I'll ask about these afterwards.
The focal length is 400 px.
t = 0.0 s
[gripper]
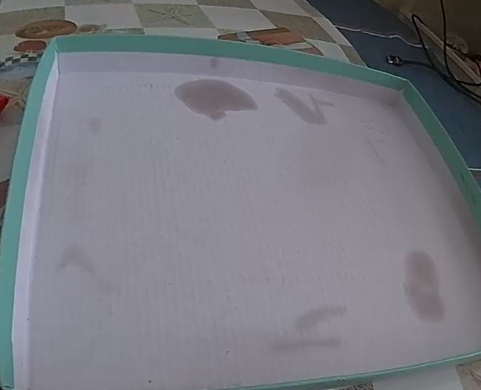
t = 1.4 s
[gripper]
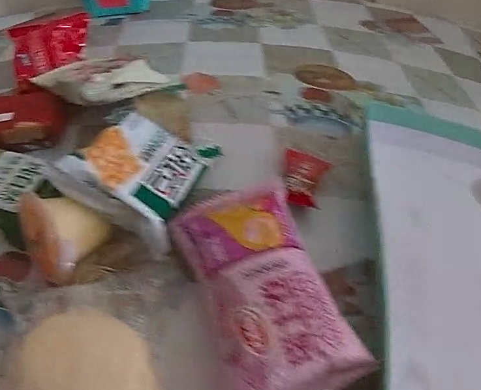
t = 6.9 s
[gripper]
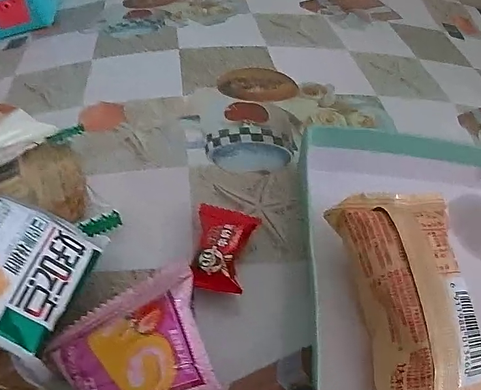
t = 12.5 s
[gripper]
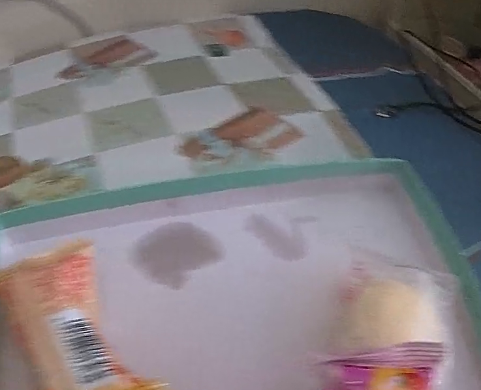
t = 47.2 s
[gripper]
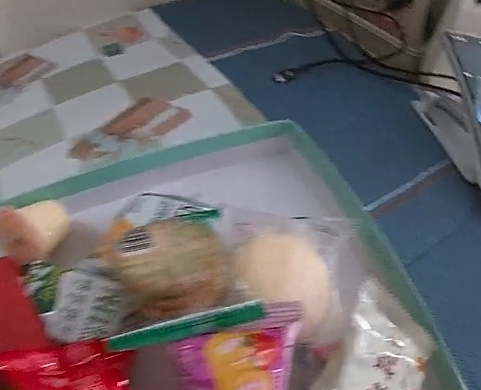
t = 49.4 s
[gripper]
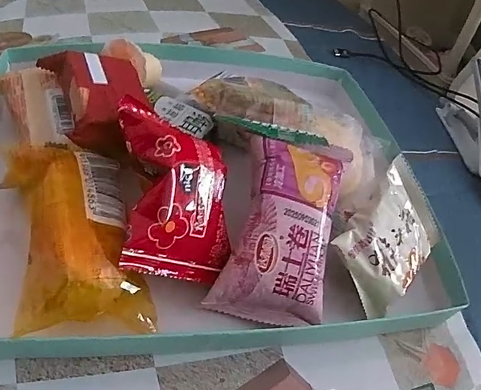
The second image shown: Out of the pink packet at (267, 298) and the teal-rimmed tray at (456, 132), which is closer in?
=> The pink packet is closer.
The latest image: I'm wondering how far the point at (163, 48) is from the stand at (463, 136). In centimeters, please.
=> Around 34.0 cm, point to point.
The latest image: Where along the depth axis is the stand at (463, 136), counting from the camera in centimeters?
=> About 41.6 cm from the camera.
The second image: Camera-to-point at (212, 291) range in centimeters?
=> 15.6 cm or so.
